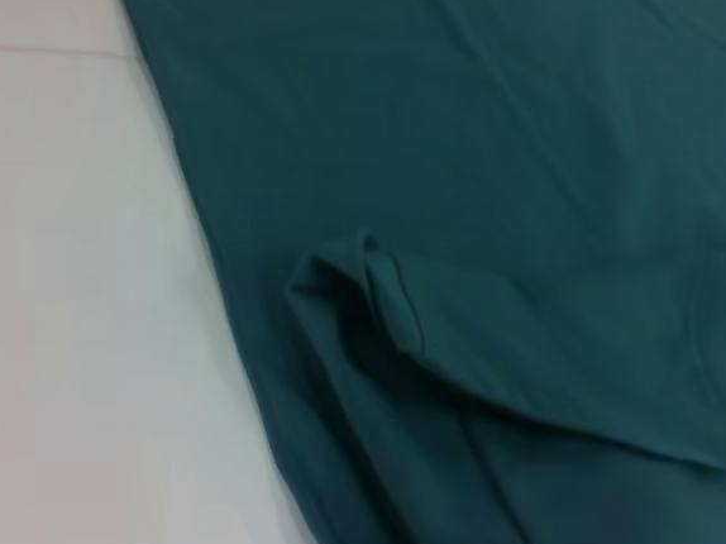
The spot at (175,171) vs the spot at (455,519): is the first one nearer the camera? Answer yes or no.

no

For the log: distance between the spot at (674,108) and the spot at (157,56)? Round it.

28 centimetres

Estimate how far from the lens the spot at (674,419) is. Round it.

28 centimetres

Please tell me the depth of the spot at (674,108) as seen from the camera. Round it.

43 centimetres

Judging from the image, how far is the spot at (674,419) from the spot at (175,171)? Round it.

21 centimetres

